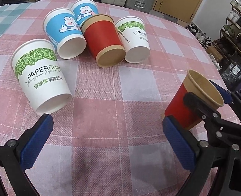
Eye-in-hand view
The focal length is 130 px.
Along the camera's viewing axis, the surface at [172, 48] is 14.1 inches out.
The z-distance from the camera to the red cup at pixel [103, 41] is 8.0 inches.
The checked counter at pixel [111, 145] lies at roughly 6.9 inches from the camera.
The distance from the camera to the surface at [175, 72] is 11.9 inches.
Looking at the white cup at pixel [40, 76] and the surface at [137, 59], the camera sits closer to the white cup at pixel [40, 76].
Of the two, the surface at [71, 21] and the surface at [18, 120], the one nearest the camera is the surface at [18, 120].
